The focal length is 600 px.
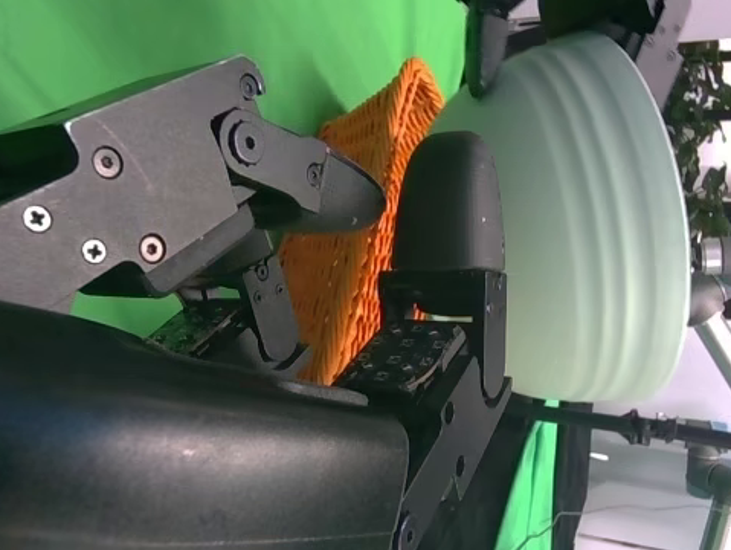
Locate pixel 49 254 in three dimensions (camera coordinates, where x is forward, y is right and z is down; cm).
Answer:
(8.7, -4.4, -0.3)

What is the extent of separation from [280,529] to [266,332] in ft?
0.30

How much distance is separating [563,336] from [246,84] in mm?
208

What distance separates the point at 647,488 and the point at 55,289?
1581mm

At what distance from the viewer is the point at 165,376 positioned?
75 mm

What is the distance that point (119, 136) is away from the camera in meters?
0.10

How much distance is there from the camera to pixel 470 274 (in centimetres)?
14.6

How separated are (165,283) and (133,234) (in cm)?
1.2

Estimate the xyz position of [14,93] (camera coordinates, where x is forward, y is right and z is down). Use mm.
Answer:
(258, -144, -75)

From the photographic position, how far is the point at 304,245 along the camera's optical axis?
408 millimetres

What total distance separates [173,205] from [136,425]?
4.6 centimetres

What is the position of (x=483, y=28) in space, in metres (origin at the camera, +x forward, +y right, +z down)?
(0.284, 0.057, -0.120)

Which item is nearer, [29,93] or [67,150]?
[67,150]

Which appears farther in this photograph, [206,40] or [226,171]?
[206,40]

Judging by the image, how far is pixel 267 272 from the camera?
0.557 feet

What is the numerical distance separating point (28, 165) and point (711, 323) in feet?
5.19

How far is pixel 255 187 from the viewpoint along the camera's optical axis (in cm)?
12.3

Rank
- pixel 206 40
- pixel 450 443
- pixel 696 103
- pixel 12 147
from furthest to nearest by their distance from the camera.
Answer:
pixel 696 103, pixel 206 40, pixel 450 443, pixel 12 147

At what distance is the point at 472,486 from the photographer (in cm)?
85.9

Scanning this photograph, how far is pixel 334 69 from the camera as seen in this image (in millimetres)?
496

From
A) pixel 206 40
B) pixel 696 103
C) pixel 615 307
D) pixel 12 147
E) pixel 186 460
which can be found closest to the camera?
pixel 186 460

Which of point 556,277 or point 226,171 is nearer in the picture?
point 226,171

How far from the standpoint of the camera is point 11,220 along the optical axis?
0.08 m
